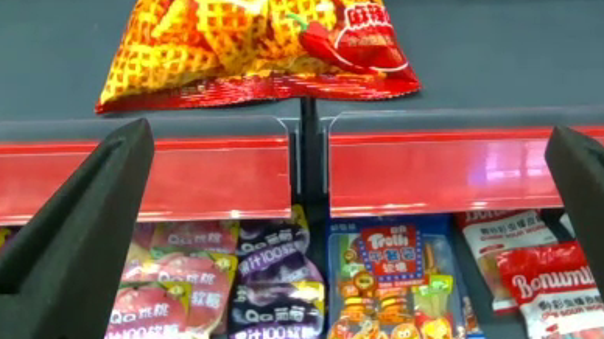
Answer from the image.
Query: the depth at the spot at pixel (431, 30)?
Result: Maybe 30.3cm.
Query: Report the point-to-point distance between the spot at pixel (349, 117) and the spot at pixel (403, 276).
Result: That's roughly 43.3cm.
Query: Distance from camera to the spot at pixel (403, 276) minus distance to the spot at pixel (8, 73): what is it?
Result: The spot at pixel (403, 276) sits 35.4cm further back.
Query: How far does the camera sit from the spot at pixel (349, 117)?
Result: Looks like 24.6cm.
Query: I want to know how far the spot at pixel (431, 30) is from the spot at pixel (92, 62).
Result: About 19.7cm, straight-line.
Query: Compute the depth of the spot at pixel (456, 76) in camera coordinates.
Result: Depth: 27.0cm.
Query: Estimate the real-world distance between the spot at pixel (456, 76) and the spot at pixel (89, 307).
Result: Just about 22.9cm.
